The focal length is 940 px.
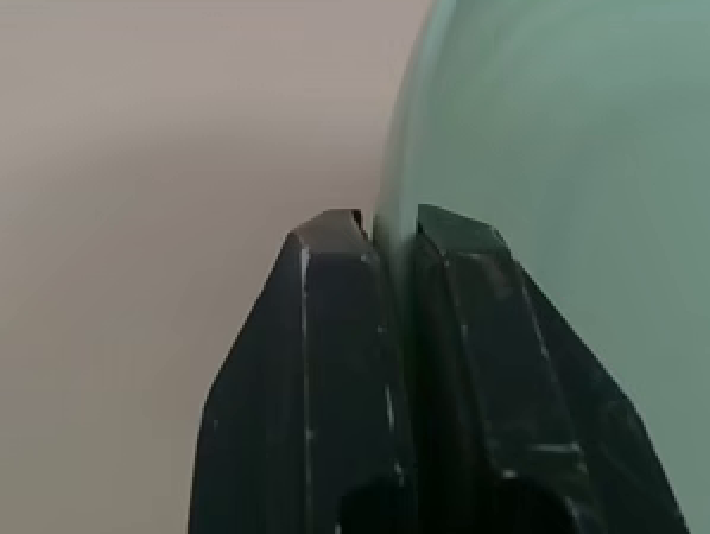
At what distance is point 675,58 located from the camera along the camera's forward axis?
16.2 centimetres

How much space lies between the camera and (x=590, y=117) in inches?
5.76

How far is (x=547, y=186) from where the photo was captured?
136 millimetres

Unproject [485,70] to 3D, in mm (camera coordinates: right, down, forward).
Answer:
(19, -29, 137)

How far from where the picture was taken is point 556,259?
13.3 cm

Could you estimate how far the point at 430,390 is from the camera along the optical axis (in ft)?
0.25

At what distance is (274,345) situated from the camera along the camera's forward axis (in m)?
0.07

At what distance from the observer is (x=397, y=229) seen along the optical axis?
0.09 meters

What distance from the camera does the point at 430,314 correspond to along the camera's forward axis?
79 millimetres

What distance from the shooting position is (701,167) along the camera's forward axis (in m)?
0.16
